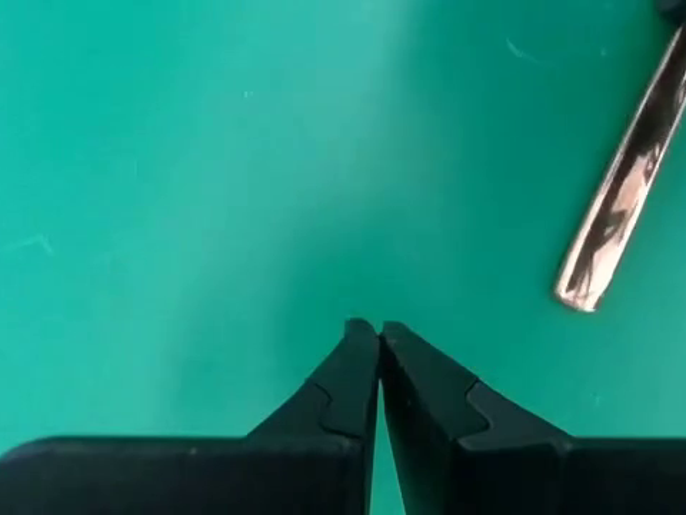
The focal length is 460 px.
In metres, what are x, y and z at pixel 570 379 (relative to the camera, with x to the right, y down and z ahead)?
(0.070, 0.037, 0.140)

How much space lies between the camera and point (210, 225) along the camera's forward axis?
5.50 inches

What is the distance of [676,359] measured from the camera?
0.462ft

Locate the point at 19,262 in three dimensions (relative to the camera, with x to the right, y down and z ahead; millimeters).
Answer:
(-98, 2, 139)

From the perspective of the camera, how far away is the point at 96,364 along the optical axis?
0.14 metres

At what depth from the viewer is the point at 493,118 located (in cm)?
14.1

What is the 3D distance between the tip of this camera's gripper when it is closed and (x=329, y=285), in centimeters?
3.6

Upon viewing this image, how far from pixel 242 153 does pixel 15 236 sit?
0.241 ft

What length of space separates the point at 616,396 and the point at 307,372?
0.10m

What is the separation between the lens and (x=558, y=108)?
0.464ft

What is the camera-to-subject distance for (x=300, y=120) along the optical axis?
0.14 meters

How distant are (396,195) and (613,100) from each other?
0.240 ft

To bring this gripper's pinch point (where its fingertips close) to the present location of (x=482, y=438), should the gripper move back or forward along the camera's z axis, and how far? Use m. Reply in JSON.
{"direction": "back", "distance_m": 0.053}

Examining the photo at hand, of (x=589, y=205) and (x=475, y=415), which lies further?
(x=589, y=205)

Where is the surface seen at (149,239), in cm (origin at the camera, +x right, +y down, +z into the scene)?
(-5.9, -0.5, 14.0)

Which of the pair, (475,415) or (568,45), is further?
(568,45)

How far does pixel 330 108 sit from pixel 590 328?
0.10 meters

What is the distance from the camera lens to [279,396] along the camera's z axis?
139 millimetres

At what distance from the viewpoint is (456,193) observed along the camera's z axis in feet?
0.46

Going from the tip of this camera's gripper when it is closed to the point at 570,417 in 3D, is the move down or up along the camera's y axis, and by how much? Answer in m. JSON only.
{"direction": "down", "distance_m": 0.029}

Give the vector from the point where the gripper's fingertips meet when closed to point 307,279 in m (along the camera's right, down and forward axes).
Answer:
(-0.021, -0.013, 0.031)

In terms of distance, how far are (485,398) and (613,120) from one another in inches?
4.56

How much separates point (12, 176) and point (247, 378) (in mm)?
94

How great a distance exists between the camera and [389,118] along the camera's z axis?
5.55 inches

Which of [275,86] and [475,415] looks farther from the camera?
[275,86]
